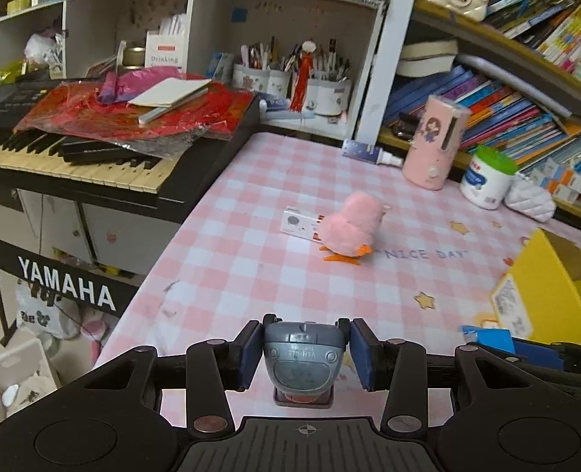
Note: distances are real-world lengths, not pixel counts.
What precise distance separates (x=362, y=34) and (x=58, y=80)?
791 mm

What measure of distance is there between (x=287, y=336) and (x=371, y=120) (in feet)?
1.831

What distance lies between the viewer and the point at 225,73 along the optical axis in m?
0.745

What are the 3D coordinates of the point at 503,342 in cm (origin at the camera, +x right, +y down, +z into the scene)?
(13.6, 6.8, 17.4)

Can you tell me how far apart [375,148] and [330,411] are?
48.9 cm

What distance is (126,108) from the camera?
500 millimetres

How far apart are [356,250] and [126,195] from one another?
1.052ft

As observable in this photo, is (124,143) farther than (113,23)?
No

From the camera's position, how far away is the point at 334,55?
72.8 centimetres

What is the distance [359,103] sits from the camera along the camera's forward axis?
641mm

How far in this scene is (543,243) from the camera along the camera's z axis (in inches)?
11.06

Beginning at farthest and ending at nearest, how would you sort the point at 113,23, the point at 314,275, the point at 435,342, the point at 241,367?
the point at 113,23, the point at 314,275, the point at 435,342, the point at 241,367

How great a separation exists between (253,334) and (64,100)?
0.674 m

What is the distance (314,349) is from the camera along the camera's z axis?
0.411 ft

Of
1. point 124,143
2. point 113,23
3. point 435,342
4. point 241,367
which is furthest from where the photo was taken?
point 113,23

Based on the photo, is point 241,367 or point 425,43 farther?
point 425,43

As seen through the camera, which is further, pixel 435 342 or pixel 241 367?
pixel 435 342

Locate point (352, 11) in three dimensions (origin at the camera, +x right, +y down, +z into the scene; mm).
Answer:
(150, -582, 703)

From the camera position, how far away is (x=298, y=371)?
126 mm

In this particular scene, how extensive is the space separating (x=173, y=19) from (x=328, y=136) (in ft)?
1.544

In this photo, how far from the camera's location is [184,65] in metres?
0.647

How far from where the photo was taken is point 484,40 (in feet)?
1.716

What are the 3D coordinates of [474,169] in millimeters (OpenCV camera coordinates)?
(342, -128, 543)
